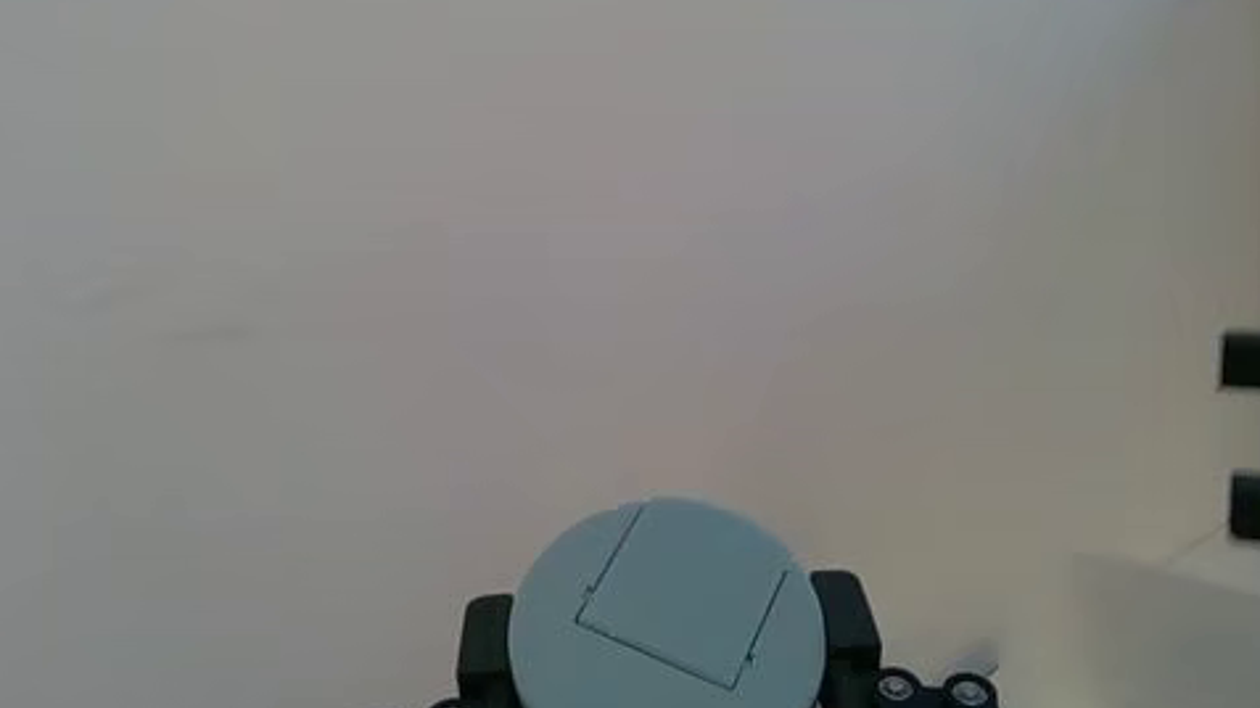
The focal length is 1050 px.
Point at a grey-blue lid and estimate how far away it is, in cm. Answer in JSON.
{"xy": [666, 622], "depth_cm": 16.9}
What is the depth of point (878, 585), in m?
0.64
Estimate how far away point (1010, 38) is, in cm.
64.9
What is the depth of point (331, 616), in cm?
45.4
